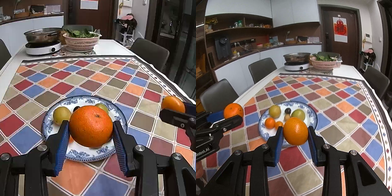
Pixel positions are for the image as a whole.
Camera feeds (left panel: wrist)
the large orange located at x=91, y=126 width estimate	0.037 m
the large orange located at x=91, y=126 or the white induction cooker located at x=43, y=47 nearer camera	The large orange
